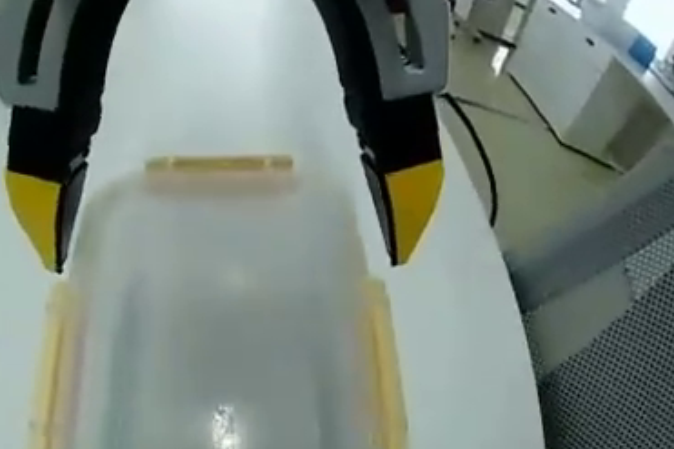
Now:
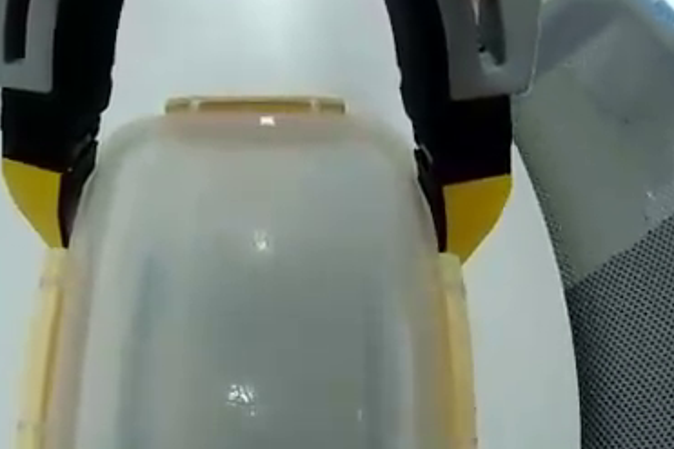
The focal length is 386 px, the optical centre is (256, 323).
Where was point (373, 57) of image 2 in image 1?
[392, 284]
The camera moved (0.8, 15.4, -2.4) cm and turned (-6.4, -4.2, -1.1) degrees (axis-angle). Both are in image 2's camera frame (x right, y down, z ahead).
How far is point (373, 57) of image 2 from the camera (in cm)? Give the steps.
In image 1: (392, 284)
Lens distortion: too large to triangulate
Estimated depth ≈ 22.6 cm
